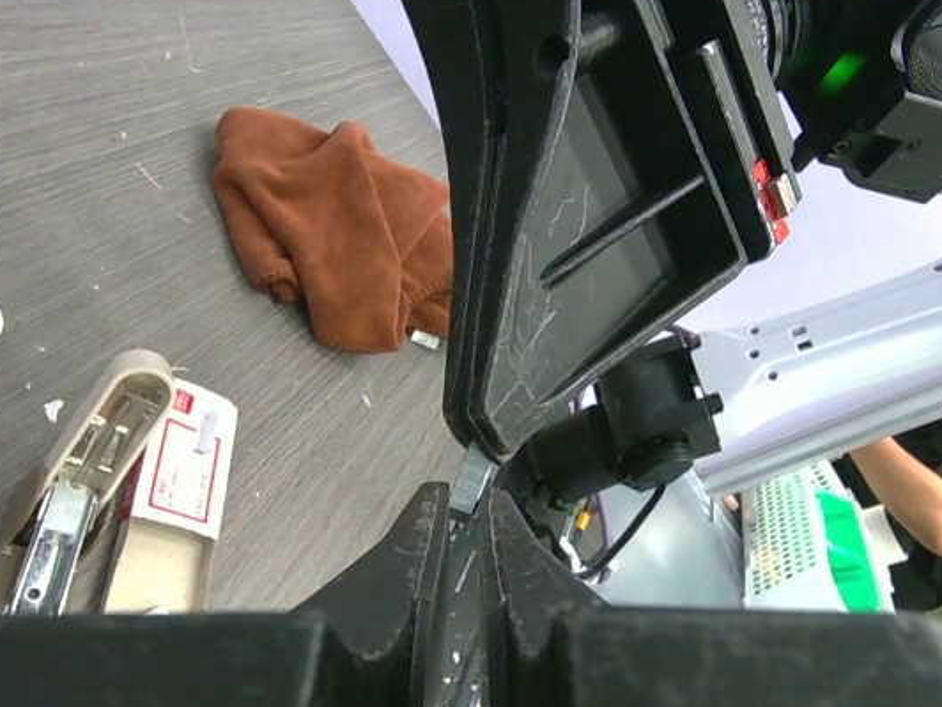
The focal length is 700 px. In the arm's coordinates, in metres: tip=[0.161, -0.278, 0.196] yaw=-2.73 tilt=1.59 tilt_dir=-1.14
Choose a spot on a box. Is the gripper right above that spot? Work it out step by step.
Box: pixel (179, 482)
Spot straight below the gripper: (82, 693)
Offset right in the picture ≈ 0.004 m
Offset up in the picture ≈ 0.086 m
Picture right, in the arm's axes = (cos(yaw), sin(yaw)) = (cos(-2.73), sin(-2.73)) = (-0.916, -0.400)
Picture up, in the arm's axes = (-sin(yaw), cos(yaw)) = (0.400, -0.916)
Move = offset right · picture right + offset up · picture up = 0.004 · (-0.916, -0.400) + 0.086 · (0.400, -0.916) = (0.031, -0.080) m
Target = tip + move = (0.161, -0.278) + (0.031, -0.080) = (0.192, -0.358) m
Length of the move = √(0.031² + (-0.080)²) = 0.086 m
Lined up (within 0.02 m)? 0.086 ≥ 0.02, so no
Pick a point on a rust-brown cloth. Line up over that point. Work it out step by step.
Rust-brown cloth: pixel (337, 225)
Spot straight below the gripper: (82, 693)
Offset right in the picture ≈ 0.030 m
Offset up in the picture ≈ 0.267 m
Picture right, in the arm's axes = (cos(yaw), sin(yaw)) = (cos(-2.73), sin(-2.73)) = (-0.916, -0.400)
Picture up, in the arm's axes = (-sin(yaw), cos(yaw)) = (0.400, -0.916)
Move = offset right · picture right + offset up · picture up = 0.030 · (-0.916, -0.400) + 0.267 · (0.400, -0.916) = (0.079, -0.257) m
Target = tip + move = (0.161, -0.278) + (0.079, -0.257) = (0.240, -0.535) m
Length of the move = √(0.079² + (-0.257)²) = 0.269 m
Lined up to begin with (within 0.02 m)? 0.269 ≥ 0.02, so no
